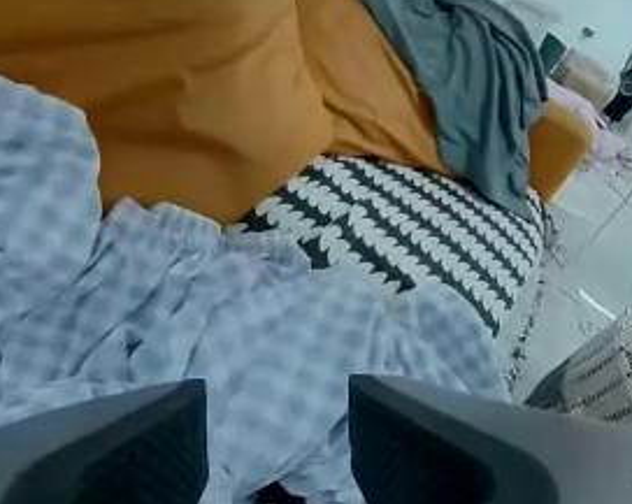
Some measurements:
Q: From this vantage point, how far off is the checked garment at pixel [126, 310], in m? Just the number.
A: 0.220
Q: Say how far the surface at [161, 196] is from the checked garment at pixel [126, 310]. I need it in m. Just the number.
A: 0.092
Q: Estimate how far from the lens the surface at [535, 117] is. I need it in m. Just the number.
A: 0.553
